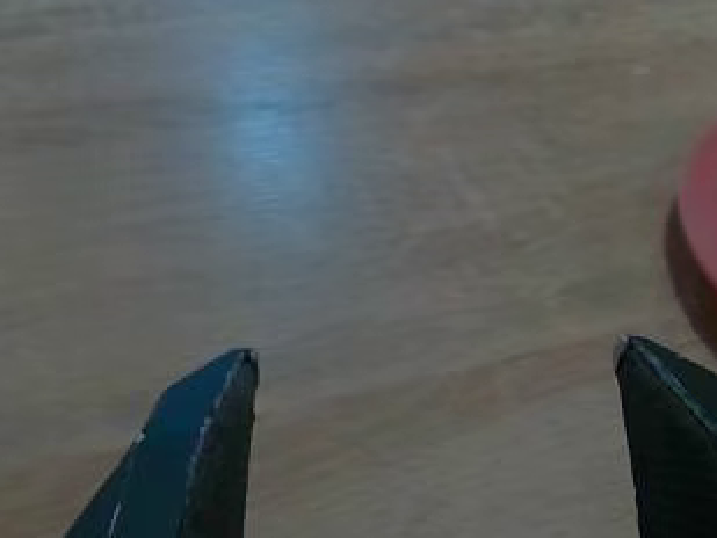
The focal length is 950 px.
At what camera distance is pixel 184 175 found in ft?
1.23

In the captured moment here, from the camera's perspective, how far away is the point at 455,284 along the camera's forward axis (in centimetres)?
32.2

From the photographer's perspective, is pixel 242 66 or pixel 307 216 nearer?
pixel 307 216

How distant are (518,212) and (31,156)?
19.5 cm

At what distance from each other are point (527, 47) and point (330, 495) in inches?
11.03

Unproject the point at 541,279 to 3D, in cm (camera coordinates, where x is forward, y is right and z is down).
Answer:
(32.5, 6.2, 0.4)

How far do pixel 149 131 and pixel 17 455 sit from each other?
0.17 metres

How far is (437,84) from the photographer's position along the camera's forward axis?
17.05 inches

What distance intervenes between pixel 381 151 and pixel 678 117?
0.432 ft

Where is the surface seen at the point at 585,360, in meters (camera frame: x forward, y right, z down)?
(0.294, 0.070, 0.028)

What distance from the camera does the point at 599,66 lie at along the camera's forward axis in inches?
17.69

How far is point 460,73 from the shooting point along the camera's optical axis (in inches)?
17.38

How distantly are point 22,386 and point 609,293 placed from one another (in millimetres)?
188

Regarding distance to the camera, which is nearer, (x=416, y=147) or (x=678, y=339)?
(x=678, y=339)

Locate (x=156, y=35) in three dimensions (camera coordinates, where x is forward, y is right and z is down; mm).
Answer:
(470, -98, -114)

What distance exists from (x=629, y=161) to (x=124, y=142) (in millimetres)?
205

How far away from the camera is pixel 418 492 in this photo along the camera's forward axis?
0.26m

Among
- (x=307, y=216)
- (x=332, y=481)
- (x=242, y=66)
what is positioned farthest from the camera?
(x=242, y=66)

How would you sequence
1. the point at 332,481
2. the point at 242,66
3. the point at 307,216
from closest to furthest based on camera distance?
the point at 332,481, the point at 307,216, the point at 242,66

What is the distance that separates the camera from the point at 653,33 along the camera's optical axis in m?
0.48

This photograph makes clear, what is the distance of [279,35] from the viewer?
470mm

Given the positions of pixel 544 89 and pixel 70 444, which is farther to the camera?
pixel 544 89

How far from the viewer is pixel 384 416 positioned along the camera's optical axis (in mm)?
277
